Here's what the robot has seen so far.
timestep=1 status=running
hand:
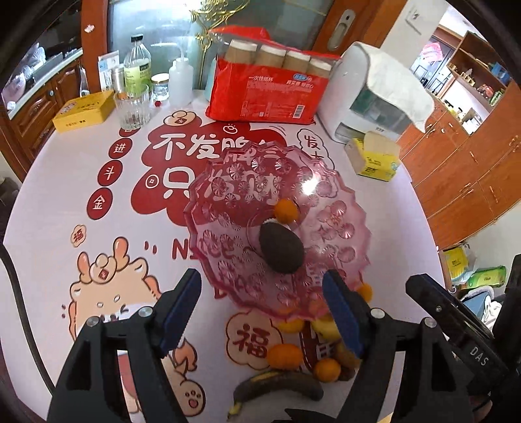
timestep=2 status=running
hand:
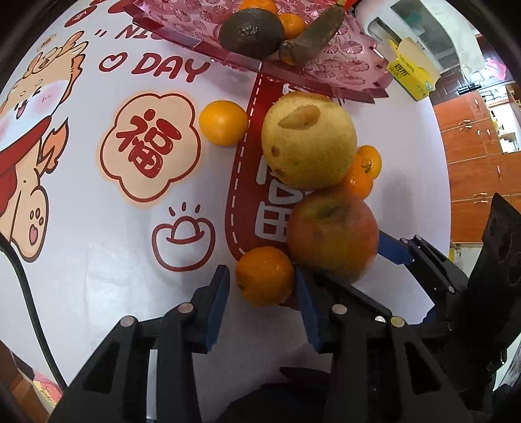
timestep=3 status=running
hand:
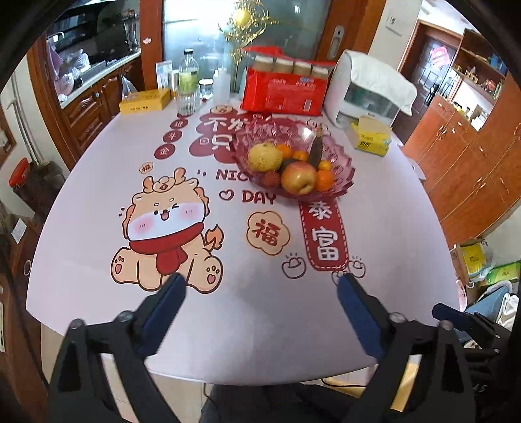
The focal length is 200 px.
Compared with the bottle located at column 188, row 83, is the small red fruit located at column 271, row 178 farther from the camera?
Nope
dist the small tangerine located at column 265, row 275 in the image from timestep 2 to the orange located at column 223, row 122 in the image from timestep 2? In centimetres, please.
10.0 cm
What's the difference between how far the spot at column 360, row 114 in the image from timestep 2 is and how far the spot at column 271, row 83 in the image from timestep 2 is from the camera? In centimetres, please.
4.5 cm
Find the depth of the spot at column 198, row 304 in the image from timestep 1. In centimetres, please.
24.7 cm
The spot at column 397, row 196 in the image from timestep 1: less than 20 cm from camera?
Nope
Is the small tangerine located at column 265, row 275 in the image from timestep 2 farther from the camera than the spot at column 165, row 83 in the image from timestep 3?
Nope
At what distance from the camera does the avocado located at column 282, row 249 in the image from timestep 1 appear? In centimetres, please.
25.8 cm
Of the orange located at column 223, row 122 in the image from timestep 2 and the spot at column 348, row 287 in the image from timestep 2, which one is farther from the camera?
The orange located at column 223, row 122 in the image from timestep 2
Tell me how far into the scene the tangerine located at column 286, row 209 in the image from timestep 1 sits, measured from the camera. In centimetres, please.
31.5 cm
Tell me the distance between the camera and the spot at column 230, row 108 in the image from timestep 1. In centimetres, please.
39.1 cm
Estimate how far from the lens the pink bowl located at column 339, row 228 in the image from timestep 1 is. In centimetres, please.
32.0 cm
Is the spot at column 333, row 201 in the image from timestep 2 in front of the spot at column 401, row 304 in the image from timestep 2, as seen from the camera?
Yep
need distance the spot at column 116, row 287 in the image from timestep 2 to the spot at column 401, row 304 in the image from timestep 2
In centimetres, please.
34.7 cm
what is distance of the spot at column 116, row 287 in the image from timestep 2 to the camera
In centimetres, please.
11.2 cm
